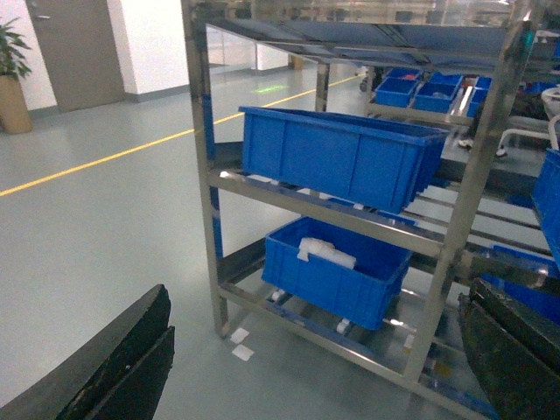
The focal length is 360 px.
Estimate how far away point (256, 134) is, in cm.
91.5
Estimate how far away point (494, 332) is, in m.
0.09
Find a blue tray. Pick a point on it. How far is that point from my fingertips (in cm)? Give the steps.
Where the fingertips would meet: pixel (317, 298), depth ≈ 10.0 cm
Blue tray: pixel (359, 293), depth ≈ 102.0 cm
Forward = object depth − fingertip depth = 102.0 − 10.0 = 92.0 cm
Right of the fingertips ≈ 19.9 cm
Down from the fingertips ≈ 19.4 cm
Total distance = √(forward² + right² + down²) = √(92.0² + 19.9² + 19.4²) = 96.1 cm
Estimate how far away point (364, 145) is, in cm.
77.2
